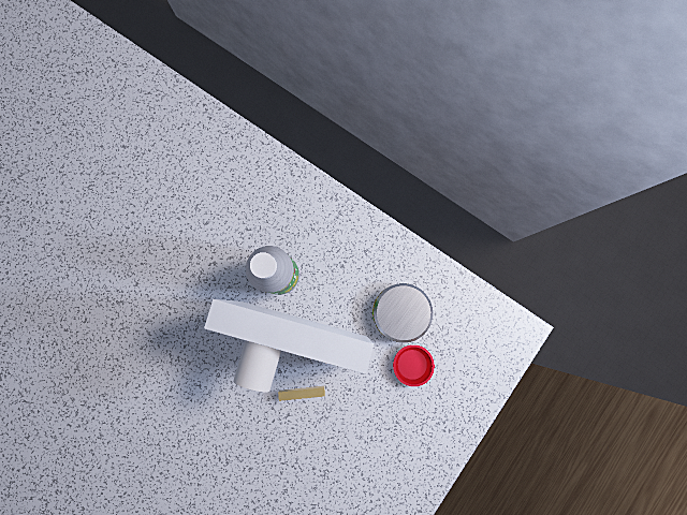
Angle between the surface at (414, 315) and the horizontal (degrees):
0 deg
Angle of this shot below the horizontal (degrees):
84 deg
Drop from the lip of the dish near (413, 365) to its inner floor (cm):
1.5 centimeters
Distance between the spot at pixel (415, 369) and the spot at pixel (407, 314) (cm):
8.7 centimeters
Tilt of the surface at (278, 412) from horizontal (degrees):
0 deg
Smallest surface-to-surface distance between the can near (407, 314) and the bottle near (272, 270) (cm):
11.7 centimeters
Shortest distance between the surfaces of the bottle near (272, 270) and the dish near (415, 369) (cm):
17.7 centimeters
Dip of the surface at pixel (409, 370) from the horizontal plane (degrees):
0 deg
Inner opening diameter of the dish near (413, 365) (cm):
5.3 centimeters
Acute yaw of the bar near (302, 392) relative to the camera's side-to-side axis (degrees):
6 deg
